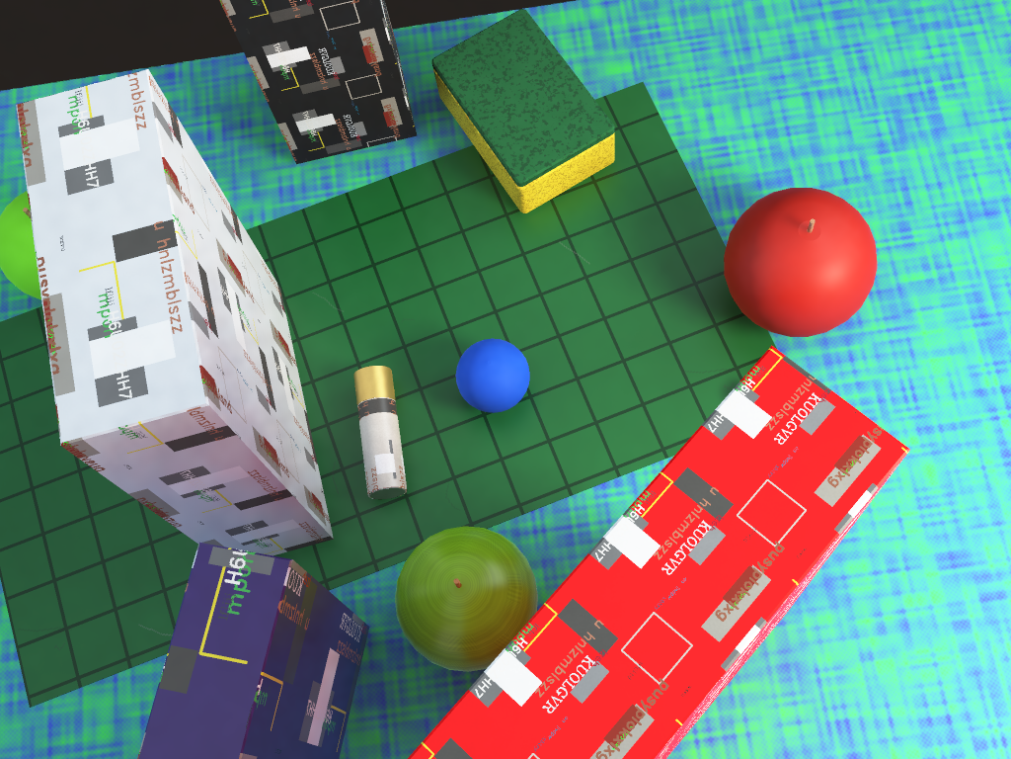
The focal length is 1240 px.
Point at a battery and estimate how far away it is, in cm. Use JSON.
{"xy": [380, 433], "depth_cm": 65.9}
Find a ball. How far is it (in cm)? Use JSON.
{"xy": [493, 376], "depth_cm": 64.6}
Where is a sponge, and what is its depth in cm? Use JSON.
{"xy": [524, 110], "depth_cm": 70.1}
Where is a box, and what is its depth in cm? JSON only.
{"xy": [165, 323], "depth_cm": 47.1}
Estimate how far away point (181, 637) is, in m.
0.482
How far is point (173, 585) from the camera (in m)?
0.661
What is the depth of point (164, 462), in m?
0.499
